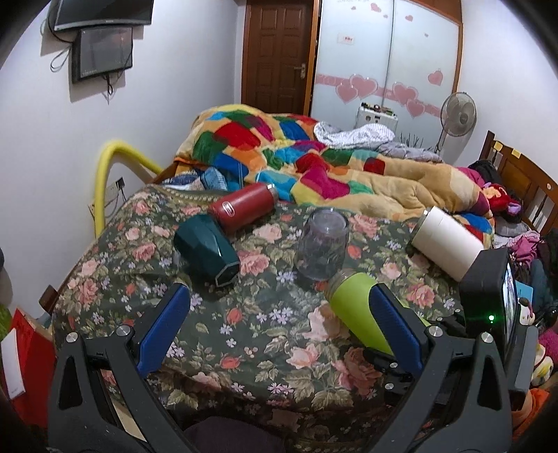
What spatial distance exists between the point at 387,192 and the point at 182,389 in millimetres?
751

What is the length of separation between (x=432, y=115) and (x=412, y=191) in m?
1.818

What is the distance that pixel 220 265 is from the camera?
0.829 feet

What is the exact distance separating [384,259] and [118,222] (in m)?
0.587

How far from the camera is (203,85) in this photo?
1720 millimetres

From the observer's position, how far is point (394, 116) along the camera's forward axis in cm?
152.1

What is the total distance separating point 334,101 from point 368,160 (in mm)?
1457

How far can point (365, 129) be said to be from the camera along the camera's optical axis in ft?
3.212

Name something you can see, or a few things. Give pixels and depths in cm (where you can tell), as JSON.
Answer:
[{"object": "red bottle", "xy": [244, 209], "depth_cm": 34.1}, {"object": "dark teal cup", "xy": [208, 249], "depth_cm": 25.6}, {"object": "patchwork quilt", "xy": [314, 167], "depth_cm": 66.6}, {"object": "clear glass cup", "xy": [323, 249]}, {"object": "white cup", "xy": [448, 240], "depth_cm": 26.8}]

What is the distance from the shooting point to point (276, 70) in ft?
7.251

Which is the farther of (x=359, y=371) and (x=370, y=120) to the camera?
(x=370, y=120)

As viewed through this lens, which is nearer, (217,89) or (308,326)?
(308,326)

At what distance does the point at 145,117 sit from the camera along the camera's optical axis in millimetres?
1132

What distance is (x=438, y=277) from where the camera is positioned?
0.964 ft

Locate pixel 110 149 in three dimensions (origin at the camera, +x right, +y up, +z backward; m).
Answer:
(-0.960, 0.428, -0.880)

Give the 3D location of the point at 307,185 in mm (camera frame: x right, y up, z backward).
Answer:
(81, 113, -611)

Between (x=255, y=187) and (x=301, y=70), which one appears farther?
(x=301, y=70)

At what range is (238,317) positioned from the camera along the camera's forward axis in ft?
0.818
